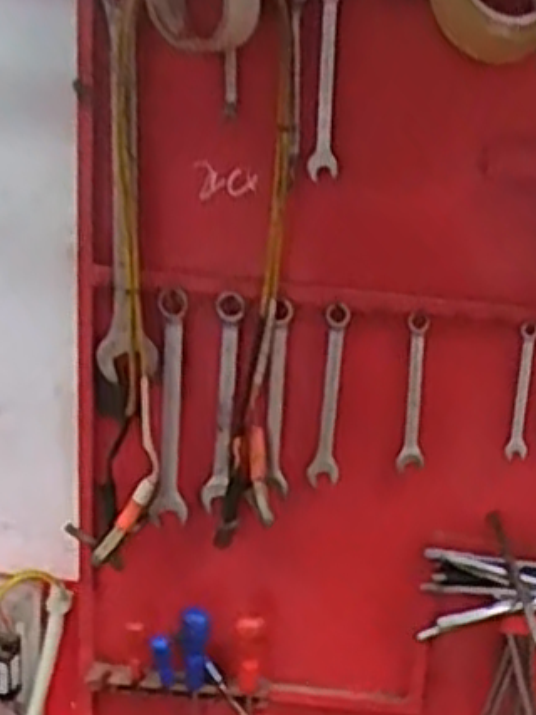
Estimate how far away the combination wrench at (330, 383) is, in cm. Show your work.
Opposite edges: (336, 303), (322, 479)
Physical span across the line of sight ≈ 17.4 cm
Span in pixels = √((336 − 322)² + (479 − 303)²) = 177 px
Focal length ≈ 1080 px
Distance from the camera = focal length × physical span / span in pixels = 1080 × 17.4 / 177 = 106.2 cm
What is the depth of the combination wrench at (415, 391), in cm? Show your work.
Opposite edges: (416, 312), (410, 467)
Physical span across the line of sight ≈ 15.2 cm
Span in pixels = √((416 − 410)² + (467 − 312)²) = 155 px
Distance from the camera = focal length × physical span / span in pixels = 1080 × 15.2 / 155 = 105.9 cm
